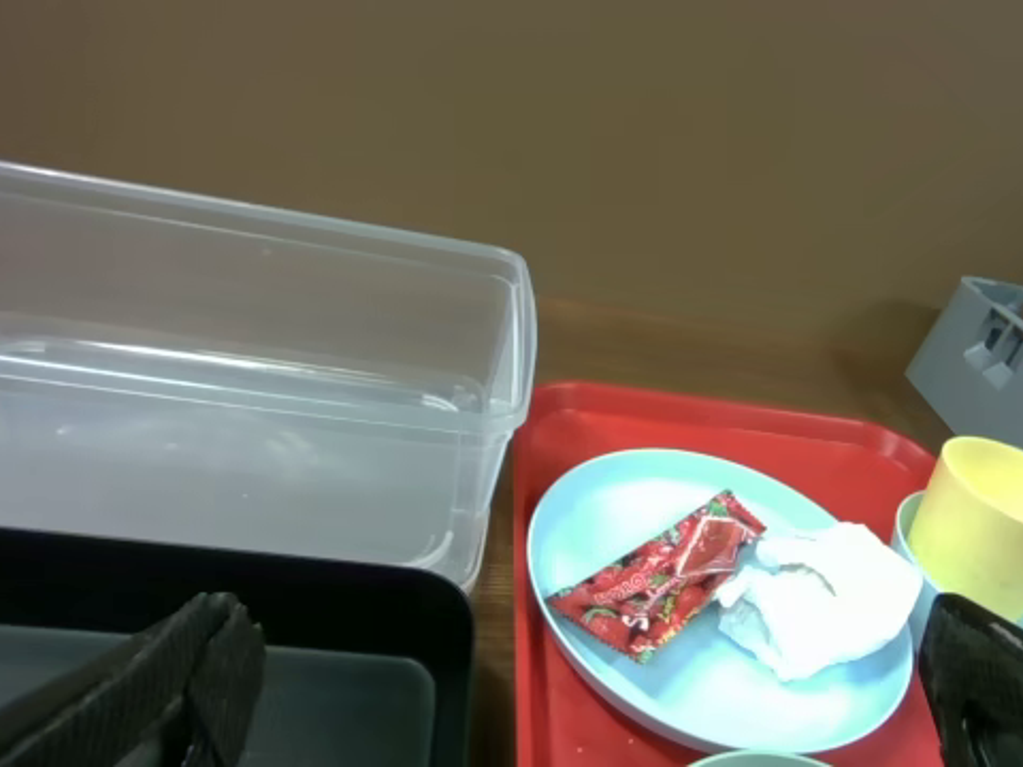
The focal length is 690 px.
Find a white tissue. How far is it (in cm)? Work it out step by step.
Location: (825, 597)
Endpoints: (765, 664), (871, 533)
Apparent size = √((871 - 765)² + (664 - 533)²) = 169 px
Physical size ≈ 7.9 cm
Depth = focal length × physical size / apparent size = 690 × 7.9 / 169 = 32.3 cm
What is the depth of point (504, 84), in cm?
53.2
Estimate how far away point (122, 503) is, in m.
0.31
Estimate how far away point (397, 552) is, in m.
0.31
